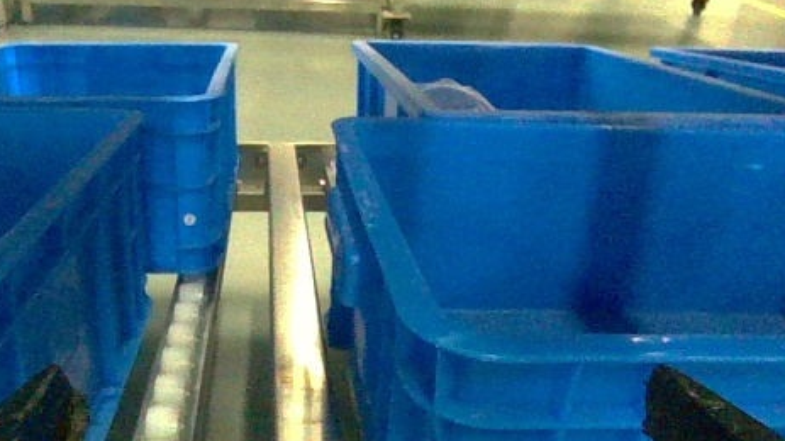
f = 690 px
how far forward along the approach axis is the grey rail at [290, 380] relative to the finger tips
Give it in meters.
0.293 m along the approach axis.
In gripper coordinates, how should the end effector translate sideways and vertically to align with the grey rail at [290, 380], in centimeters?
Move 1.7 cm to the left and 26.0 cm down.
